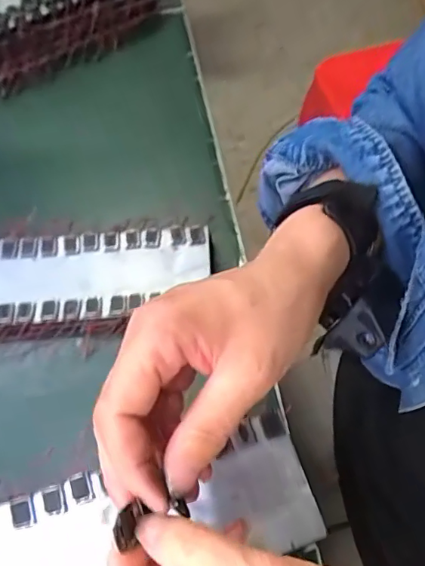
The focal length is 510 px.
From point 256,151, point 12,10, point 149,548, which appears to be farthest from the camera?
point 256,151

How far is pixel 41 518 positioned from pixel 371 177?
10.51 inches

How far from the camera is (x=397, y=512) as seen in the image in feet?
1.27

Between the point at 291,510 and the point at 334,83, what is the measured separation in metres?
0.97

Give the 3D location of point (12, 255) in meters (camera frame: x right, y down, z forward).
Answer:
(-0.160, -0.018, 0.445)

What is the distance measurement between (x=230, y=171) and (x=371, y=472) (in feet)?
3.71

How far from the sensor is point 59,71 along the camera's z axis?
1.928ft

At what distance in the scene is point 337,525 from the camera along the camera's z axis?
18.52 inches

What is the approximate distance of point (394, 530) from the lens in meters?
0.39

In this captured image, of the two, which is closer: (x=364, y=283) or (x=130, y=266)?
(x=364, y=283)

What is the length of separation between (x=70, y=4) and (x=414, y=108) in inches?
16.21

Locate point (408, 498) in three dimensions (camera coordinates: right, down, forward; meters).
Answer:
(0.163, 0.178, 0.379)

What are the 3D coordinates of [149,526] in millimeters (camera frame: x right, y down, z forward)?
(-25, 98, 192)

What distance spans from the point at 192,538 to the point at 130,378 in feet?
0.22

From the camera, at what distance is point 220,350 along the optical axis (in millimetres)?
213

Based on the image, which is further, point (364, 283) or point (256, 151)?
point (256, 151)

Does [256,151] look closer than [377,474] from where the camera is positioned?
No

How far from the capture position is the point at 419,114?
0.32 metres

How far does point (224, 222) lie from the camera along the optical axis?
0.47 metres

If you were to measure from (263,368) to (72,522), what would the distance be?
0.15 metres

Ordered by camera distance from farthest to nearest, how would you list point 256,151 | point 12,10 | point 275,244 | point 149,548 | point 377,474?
point 256,151
point 12,10
point 377,474
point 275,244
point 149,548

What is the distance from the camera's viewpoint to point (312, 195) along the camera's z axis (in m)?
0.29

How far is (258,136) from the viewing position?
1.57m
